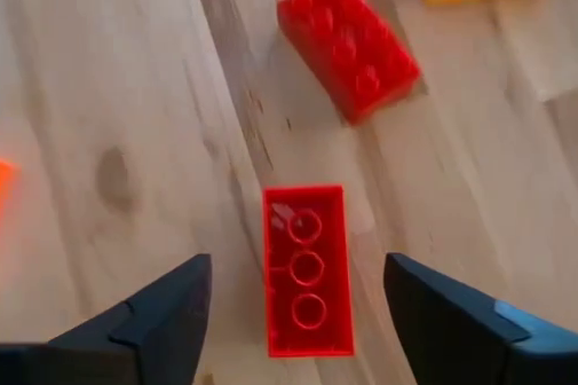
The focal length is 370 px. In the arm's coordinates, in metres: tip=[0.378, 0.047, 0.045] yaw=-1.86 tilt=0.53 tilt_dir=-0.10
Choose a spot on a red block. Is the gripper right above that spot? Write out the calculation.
Red block: pixel (307, 265)
Spot straight below the gripper: (304, 268)
Gap right in the picture ≈ 0.002 m
Gap up in the picture ≈ 0.002 m
Picture right, in the arm's axes = (cos(yaw), sin(yaw)) = (cos(-1.86), sin(-1.86)) = (-0.285, -0.958)
Picture up, in the arm's axes = (-sin(yaw), cos(yaw)) = (0.958, -0.285)
Move = gap right × picture right + gap up × picture up = 0.002 × (-0.285, -0.958) + 0.002 × (0.958, -0.285) = (0.001, -0.002) m
Target = tip + move = (0.378, 0.047) + (0.001, -0.002) = (0.379, 0.045) m
Distance to move = √(0.001² + (-0.002)²) = 0.002 m
Lined up (within 0.02 m)? 0.002 < 0.02, so yes
